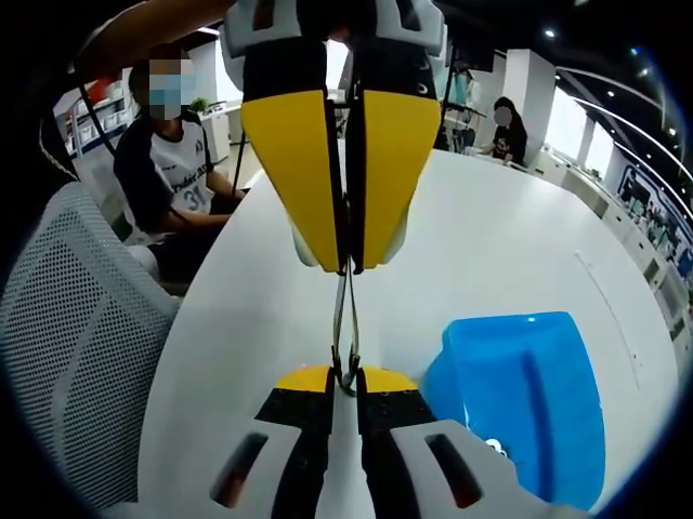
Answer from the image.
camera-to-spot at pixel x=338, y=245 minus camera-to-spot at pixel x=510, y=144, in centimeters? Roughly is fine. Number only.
-145

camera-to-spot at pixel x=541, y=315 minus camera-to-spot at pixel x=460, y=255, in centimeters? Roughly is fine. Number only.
-12

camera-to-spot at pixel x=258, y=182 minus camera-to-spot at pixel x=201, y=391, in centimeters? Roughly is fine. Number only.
23

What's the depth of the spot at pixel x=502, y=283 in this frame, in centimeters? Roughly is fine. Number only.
21

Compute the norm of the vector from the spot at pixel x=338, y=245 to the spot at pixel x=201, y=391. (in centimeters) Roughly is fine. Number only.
15

